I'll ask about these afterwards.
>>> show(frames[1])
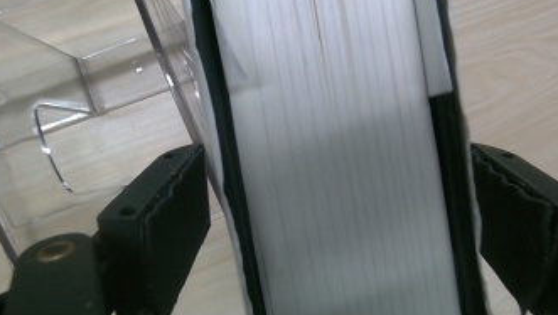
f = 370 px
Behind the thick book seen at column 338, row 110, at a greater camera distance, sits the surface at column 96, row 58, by 173 millimeters.
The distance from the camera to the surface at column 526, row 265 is 73 millimeters.
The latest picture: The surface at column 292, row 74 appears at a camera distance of 88 millimeters.
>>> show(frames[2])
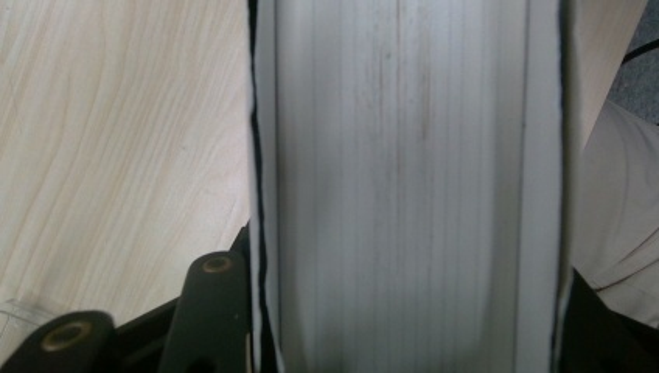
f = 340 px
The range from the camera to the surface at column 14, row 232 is 248 millimeters.
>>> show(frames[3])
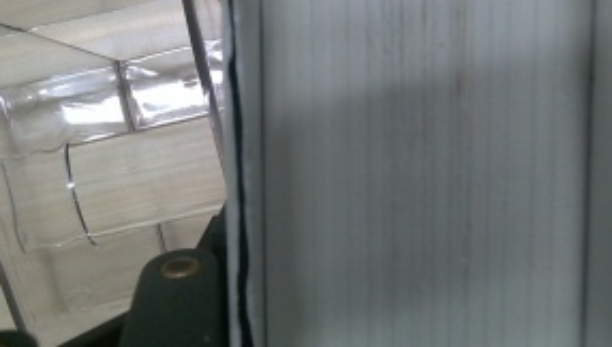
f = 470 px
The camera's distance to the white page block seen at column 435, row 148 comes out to 59 millimeters.
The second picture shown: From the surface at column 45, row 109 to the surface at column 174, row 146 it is 97 millimeters.
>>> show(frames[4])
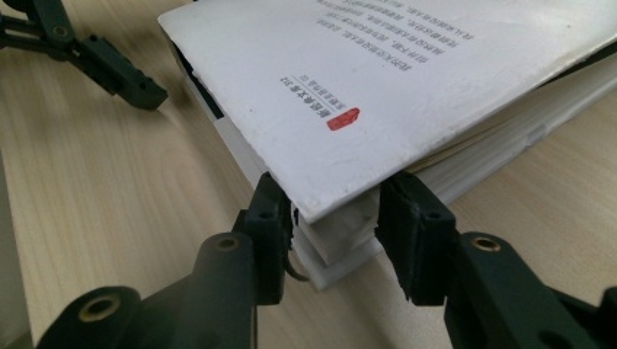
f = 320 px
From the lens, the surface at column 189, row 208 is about 140 millimeters away.
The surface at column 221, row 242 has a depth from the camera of 66 millimeters.
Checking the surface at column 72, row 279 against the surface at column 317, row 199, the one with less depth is the surface at column 317, row 199.
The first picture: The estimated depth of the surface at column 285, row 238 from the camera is 91 millimeters.
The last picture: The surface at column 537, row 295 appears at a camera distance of 52 millimeters.
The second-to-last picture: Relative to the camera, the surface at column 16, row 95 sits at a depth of 274 millimeters.
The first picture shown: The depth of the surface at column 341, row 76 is 89 millimeters.
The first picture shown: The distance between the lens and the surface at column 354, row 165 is 91 millimeters.
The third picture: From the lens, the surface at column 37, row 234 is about 284 millimeters away.
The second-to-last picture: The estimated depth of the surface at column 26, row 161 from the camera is 279 millimeters.
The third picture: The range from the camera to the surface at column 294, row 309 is 64 millimeters.
